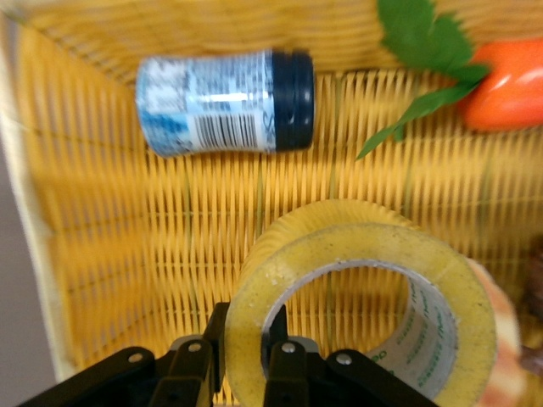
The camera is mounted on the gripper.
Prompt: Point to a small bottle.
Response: x=225, y=102

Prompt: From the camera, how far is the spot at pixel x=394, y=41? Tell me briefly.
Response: The camera is separated from the spot at pixel x=394, y=41 by 6.1 in.

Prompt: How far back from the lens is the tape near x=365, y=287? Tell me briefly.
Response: The tape near x=365, y=287 sits 8.1 in from the camera.

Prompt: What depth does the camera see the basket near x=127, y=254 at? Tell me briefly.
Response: In camera coordinates, the basket near x=127, y=254 has a depth of 7.8 in.

